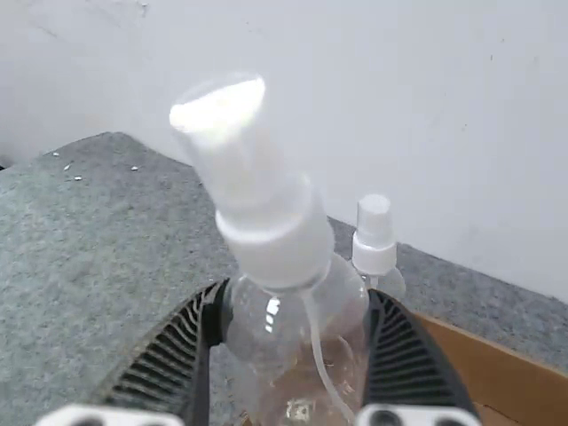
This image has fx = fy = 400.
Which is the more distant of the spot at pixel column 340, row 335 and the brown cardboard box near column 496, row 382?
The brown cardboard box near column 496, row 382.
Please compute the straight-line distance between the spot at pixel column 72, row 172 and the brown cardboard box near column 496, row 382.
51 centimetres.
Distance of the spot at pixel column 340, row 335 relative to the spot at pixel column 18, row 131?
93 centimetres.
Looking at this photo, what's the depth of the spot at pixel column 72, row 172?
51 centimetres.
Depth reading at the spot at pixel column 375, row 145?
37 centimetres.
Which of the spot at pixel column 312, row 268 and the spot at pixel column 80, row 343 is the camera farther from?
The spot at pixel column 80, row 343.
